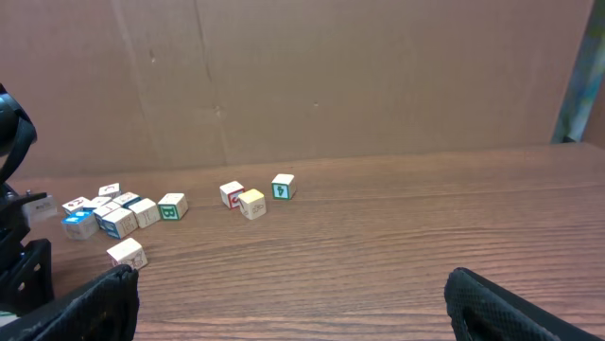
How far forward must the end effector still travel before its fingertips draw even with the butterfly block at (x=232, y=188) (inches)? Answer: 13.8 inches
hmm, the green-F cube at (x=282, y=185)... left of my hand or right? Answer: left
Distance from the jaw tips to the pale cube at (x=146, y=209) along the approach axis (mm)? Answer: 311 millimetres
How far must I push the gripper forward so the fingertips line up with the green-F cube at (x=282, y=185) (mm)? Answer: 359 millimetres
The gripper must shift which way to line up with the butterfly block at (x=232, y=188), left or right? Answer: left
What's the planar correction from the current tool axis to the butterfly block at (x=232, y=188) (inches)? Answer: left 4.2 inches and down 6.1 inches
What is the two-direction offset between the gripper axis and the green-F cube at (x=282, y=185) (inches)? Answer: left 1.2 inches and down 6.0 inches
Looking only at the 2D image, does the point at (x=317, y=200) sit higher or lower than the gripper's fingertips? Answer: higher
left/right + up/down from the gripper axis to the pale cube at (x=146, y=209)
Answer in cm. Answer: left 22.9 centimetres and down 17.0 centimetres
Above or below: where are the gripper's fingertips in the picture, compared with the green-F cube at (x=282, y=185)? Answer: below
